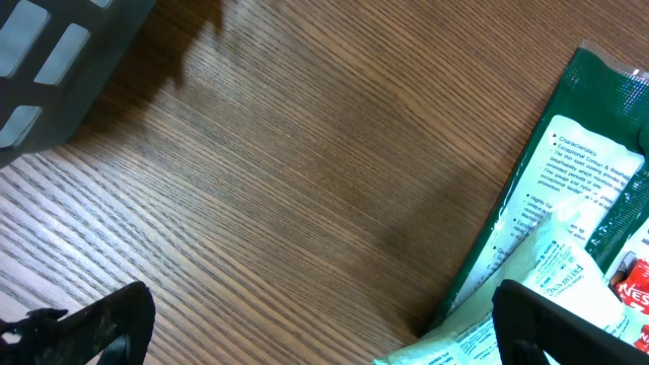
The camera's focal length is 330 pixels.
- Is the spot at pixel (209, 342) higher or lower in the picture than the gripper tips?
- lower
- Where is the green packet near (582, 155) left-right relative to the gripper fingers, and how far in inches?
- 5 in right
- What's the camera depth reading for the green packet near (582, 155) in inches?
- 7 in
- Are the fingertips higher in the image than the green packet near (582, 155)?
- no
